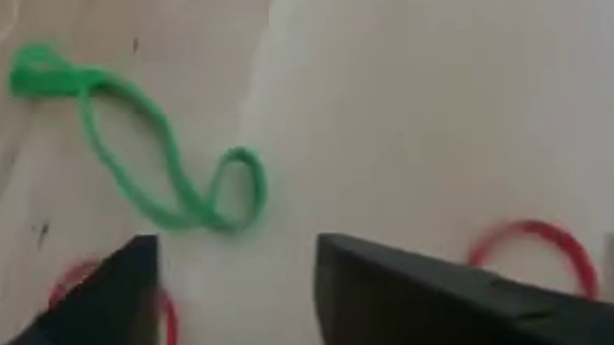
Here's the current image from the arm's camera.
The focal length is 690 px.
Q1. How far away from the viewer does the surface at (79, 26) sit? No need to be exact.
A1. 15 cm

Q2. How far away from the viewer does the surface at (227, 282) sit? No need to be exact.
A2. 15 cm

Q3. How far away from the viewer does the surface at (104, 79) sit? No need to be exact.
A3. 15 cm

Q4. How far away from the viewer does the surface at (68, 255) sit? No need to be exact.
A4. 14 cm

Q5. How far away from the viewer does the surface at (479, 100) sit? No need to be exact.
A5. 18 cm

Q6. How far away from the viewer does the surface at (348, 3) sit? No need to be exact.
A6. 18 cm

